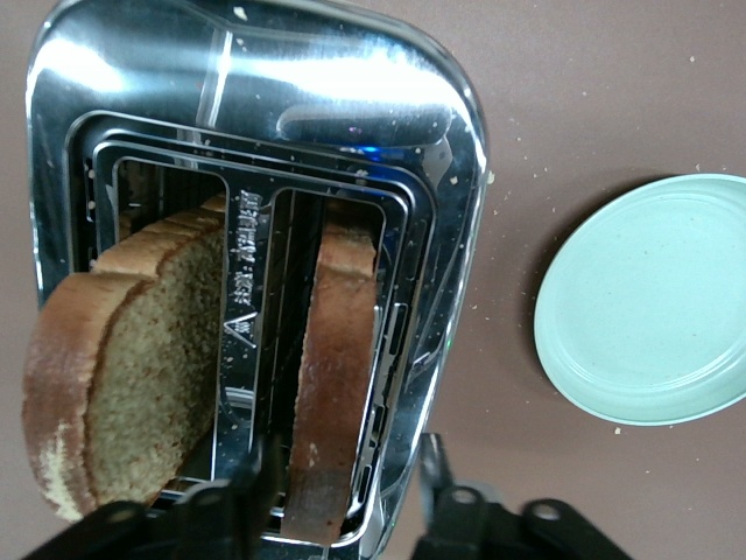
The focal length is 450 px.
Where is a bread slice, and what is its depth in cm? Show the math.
Pixel: (338, 344)
Endpoints: (300, 371), (369, 380)
Apparent size = √((369 − 300)² + (380 − 371)²) = 70 px
Real size ≈ 1.9 cm
Distance = focal length × real size ÷ apparent size = 450 × 1.9 ÷ 70 = 12.2 cm
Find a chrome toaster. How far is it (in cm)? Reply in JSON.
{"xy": [283, 105], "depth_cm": 13.3}
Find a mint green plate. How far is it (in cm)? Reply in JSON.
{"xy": [641, 320], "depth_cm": 34.8}
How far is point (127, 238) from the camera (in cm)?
15.4
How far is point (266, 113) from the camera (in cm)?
13.4
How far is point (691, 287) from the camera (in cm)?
33.7
